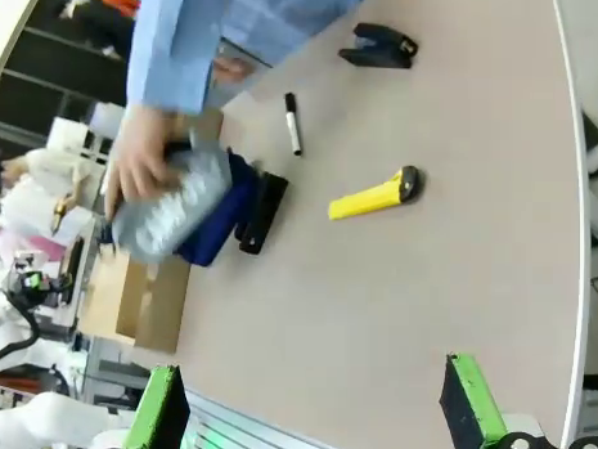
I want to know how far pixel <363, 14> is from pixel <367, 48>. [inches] 4.8
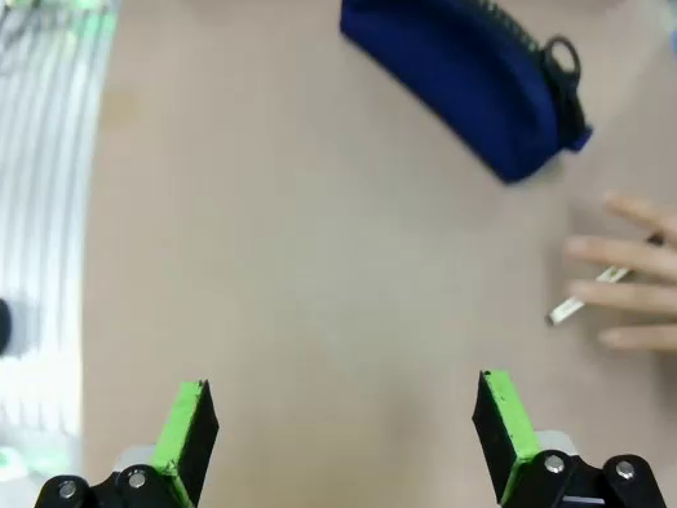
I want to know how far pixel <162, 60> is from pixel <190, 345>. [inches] 10.1
